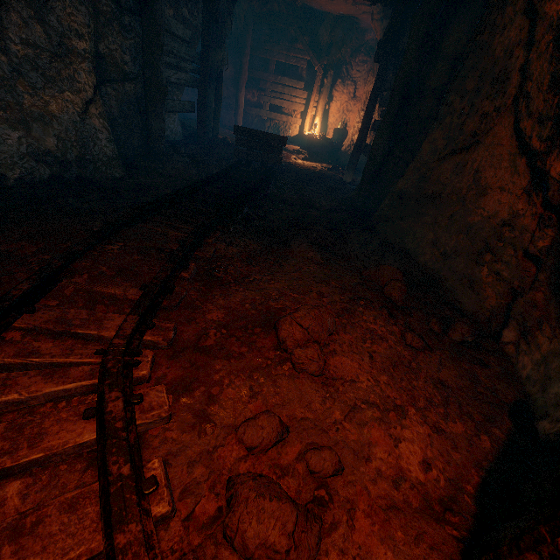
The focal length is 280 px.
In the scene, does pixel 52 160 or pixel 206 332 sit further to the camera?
pixel 52 160

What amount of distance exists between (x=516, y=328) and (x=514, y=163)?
1532 mm

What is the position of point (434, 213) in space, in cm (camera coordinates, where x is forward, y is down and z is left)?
(342, -81, -189)

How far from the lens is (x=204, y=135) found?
7613 millimetres

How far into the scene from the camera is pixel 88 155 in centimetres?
388

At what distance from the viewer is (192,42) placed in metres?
6.97

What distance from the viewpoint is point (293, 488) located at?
134 cm

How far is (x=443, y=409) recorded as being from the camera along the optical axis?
1.88m

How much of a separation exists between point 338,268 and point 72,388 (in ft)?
8.20

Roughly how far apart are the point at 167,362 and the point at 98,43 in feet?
17.2

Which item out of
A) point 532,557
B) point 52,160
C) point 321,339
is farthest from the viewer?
point 52,160

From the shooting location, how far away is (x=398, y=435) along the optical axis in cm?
163

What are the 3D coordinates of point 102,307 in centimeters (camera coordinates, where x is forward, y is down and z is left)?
(193, 19, 122)

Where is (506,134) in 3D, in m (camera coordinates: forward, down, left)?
(2.74, -1.43, -2.21)

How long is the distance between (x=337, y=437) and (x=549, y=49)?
11.1 ft

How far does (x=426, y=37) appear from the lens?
412cm

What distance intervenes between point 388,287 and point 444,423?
1.21 metres

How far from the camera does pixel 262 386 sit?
169cm

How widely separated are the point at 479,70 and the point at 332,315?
3324mm

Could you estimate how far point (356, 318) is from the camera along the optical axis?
7.48ft

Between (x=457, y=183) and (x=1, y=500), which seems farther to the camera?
(x=457, y=183)

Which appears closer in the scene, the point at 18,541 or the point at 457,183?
the point at 18,541

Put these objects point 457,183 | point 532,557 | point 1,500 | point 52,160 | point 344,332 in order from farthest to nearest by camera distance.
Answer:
point 52,160
point 457,183
point 344,332
point 1,500
point 532,557
